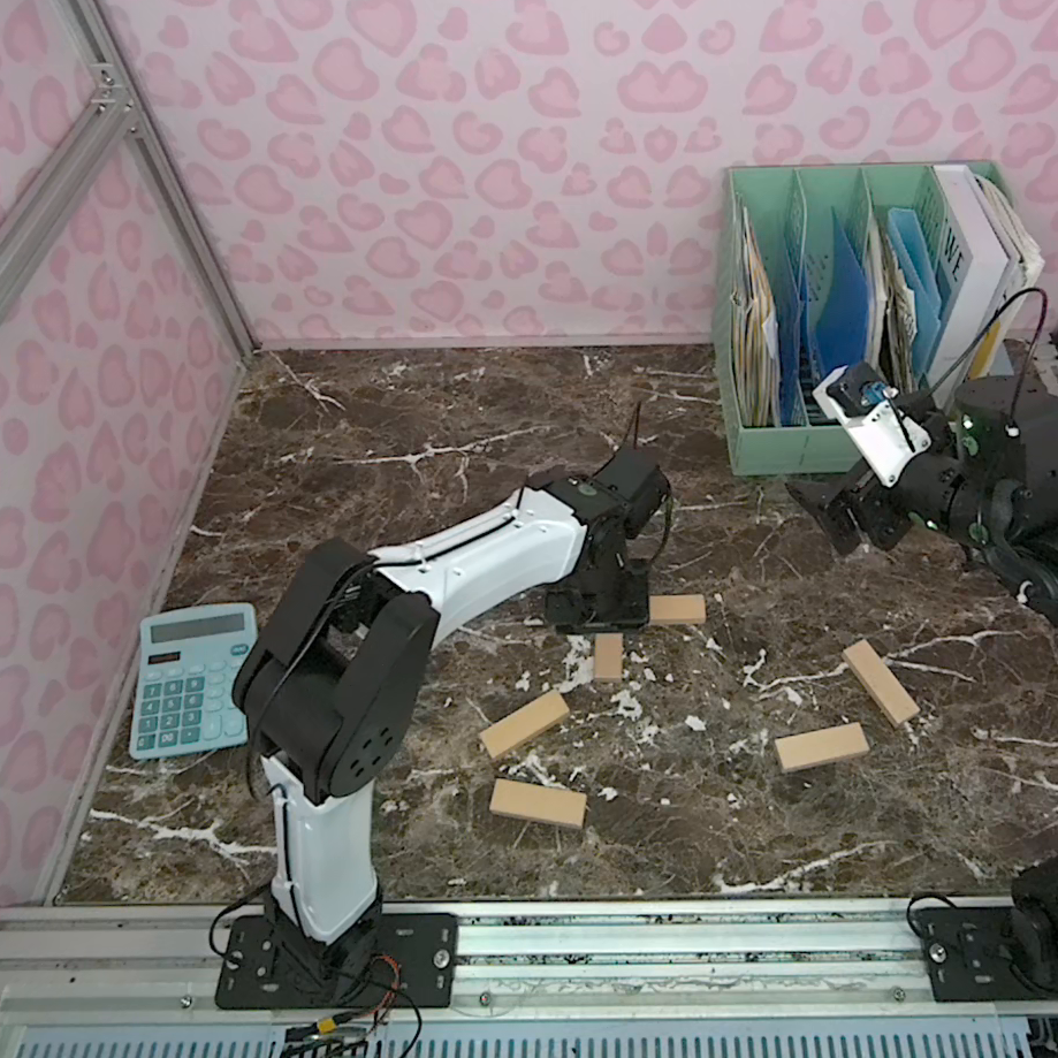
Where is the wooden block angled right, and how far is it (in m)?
(891, 693), 0.892 m
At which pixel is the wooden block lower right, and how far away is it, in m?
(839, 743), 0.869 m
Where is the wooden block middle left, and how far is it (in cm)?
(515, 729), 87.9 cm
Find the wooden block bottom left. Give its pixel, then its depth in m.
(533, 800), 0.830 m
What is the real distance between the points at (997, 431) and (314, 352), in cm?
96.2
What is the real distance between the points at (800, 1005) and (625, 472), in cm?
47.5
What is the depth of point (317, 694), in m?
0.504
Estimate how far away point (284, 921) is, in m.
0.639
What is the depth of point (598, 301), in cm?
122.4
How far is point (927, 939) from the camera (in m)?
0.752
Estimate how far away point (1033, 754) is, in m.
0.867
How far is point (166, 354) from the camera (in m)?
1.084
